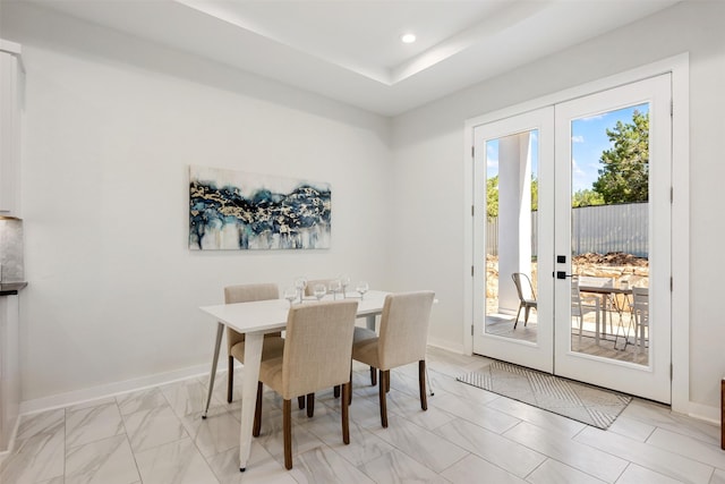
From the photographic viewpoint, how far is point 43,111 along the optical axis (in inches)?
107

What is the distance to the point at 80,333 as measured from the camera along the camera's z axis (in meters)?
2.85

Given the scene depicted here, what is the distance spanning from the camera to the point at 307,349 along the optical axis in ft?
6.76

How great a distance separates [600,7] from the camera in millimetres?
2691

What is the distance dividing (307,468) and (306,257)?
2.41 meters

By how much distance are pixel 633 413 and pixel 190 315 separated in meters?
3.59

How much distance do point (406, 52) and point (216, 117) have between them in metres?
1.93

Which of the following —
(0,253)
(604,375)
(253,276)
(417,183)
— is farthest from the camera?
(417,183)

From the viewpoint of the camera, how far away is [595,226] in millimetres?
3090

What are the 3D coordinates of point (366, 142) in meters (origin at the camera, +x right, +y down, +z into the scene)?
(0.05, -1.28, 4.76)

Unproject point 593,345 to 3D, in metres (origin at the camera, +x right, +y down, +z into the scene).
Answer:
(1.93, 0.87, 3.12)

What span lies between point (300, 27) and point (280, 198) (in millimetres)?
1596

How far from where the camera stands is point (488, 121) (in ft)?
12.6

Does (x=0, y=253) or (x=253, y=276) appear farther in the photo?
(x=253, y=276)

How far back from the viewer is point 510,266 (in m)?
3.73

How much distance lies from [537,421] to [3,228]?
3905 millimetres

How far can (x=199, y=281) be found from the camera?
342cm

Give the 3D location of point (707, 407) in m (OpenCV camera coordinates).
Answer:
(2.34, 1.12, 2.52)

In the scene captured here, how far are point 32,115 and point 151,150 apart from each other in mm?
768

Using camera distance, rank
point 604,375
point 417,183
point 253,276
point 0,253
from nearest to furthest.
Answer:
1. point 0,253
2. point 604,375
3. point 253,276
4. point 417,183

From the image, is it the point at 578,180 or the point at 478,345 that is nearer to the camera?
the point at 578,180

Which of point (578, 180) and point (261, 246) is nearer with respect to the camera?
point (578, 180)

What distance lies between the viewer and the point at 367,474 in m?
1.96
